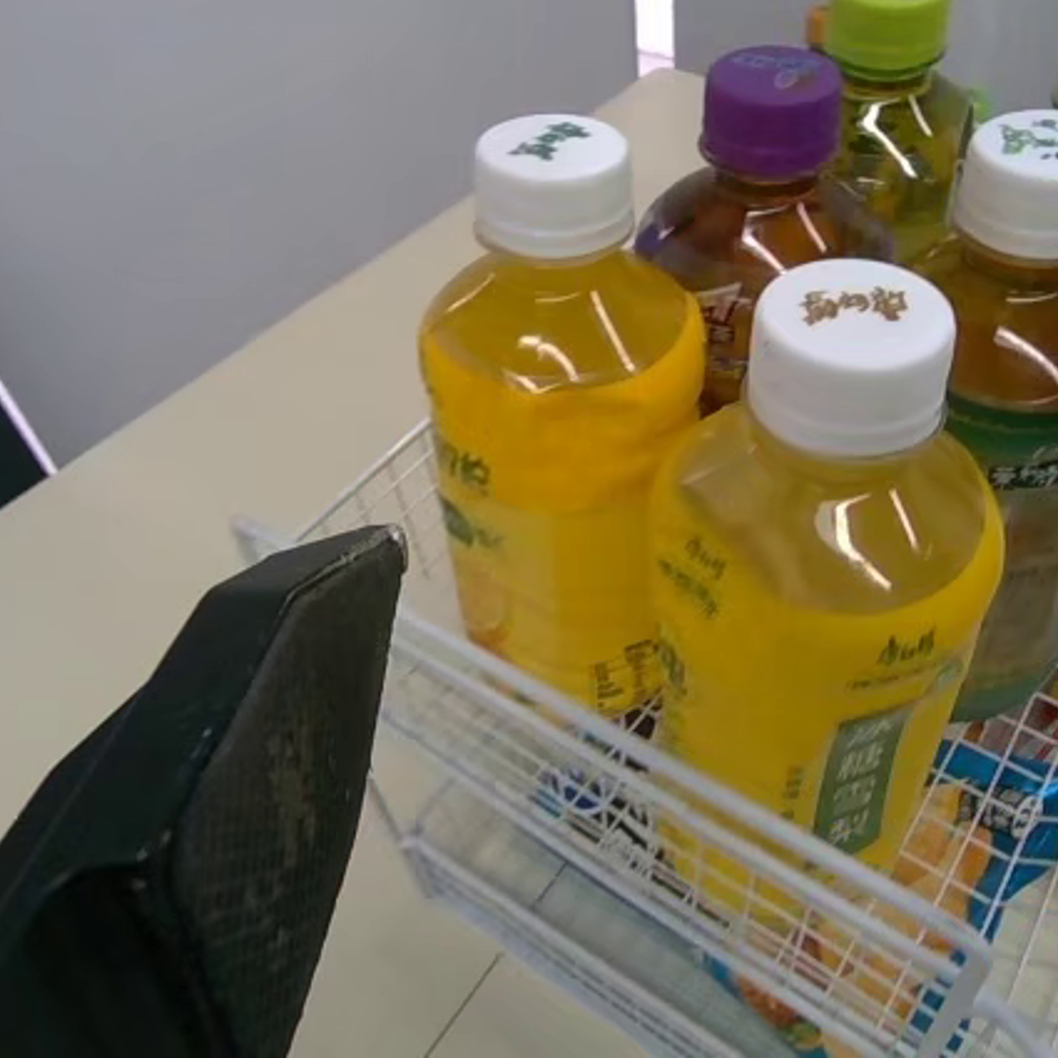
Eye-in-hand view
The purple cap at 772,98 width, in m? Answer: Looks like 0.030 m.
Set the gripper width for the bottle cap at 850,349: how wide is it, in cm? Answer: Probably around 3.1 cm.
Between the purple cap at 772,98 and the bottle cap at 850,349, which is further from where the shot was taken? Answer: That would be the purple cap.
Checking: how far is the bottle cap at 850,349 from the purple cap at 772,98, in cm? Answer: Somewhere around 8.8 cm.
